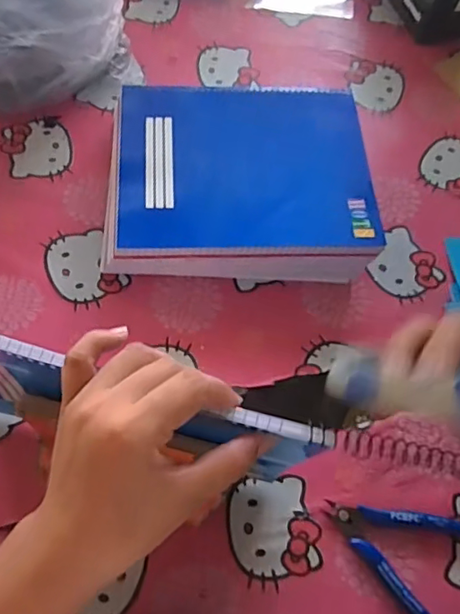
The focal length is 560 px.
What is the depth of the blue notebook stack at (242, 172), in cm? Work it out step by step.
Edge pixels: (108, 188), (374, 188)
Physical size: about 27.4 cm
Size in pixels = 374 - 108 = 266 px
Distance = focal length * physical size / size in pixels = 560 * 27.4 / 266 = 57.7 cm
